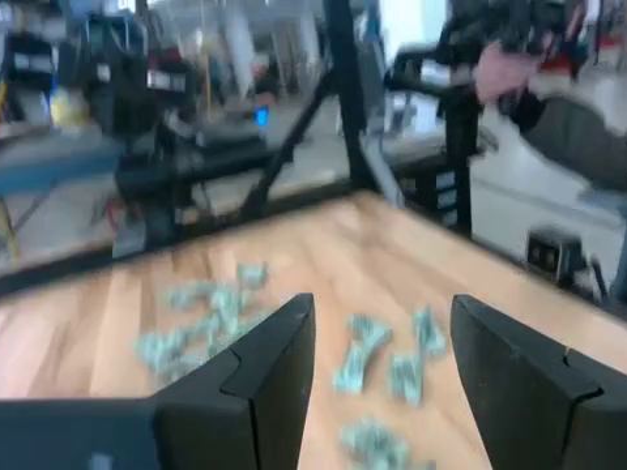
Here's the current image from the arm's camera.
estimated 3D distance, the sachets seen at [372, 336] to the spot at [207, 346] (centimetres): 15.6
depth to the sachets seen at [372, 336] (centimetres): 37.6
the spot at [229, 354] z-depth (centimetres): 7.3
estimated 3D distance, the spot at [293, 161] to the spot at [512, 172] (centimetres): 204.7
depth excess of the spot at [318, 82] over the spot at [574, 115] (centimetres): 20.0
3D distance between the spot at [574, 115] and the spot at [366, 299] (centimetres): 32.3
